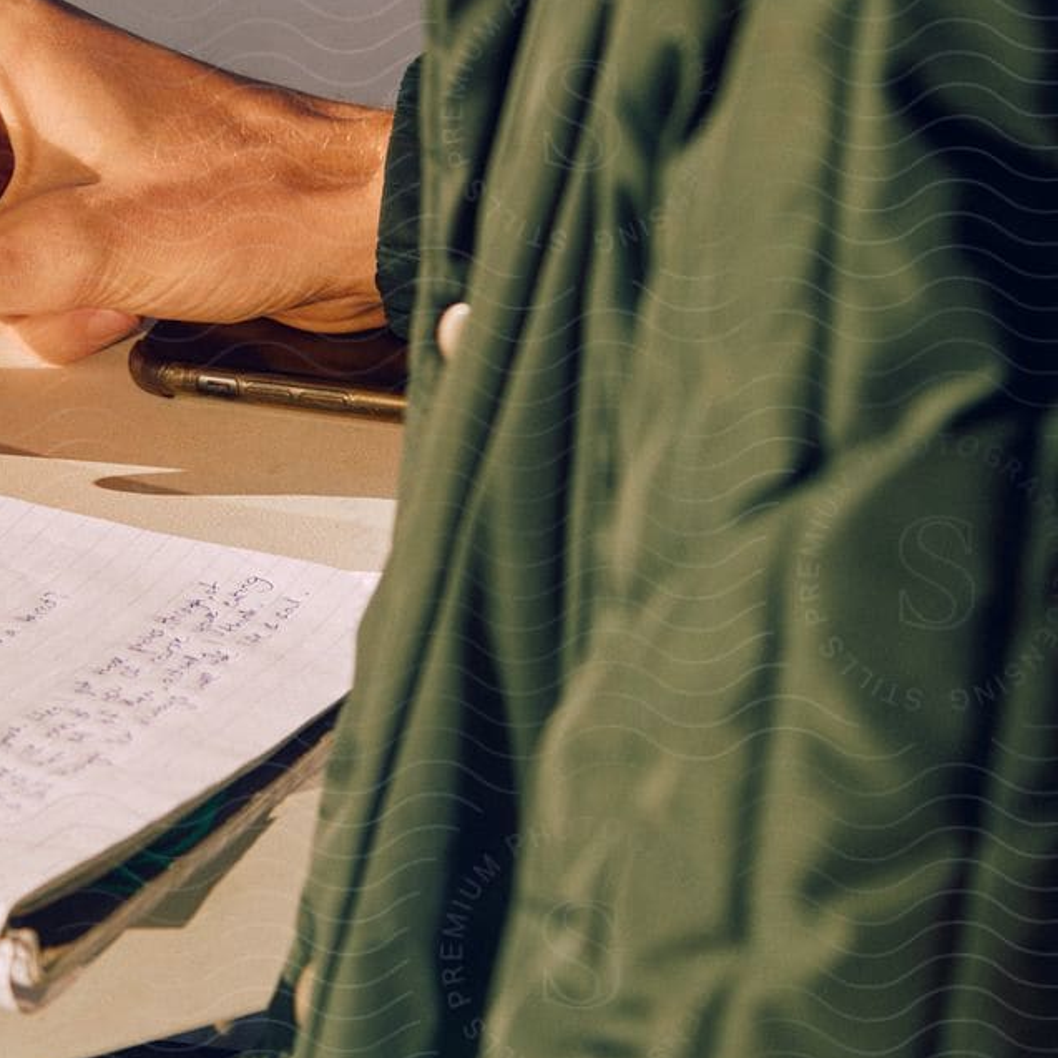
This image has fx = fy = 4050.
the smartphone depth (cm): 92.6
